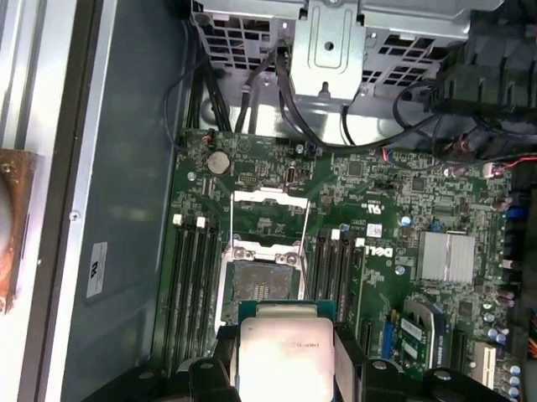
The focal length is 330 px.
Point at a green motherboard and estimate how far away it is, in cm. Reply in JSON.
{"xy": [277, 219], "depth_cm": 29.9}
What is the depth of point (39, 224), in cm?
32.1
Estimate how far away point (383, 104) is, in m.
0.318
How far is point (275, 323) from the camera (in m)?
0.151
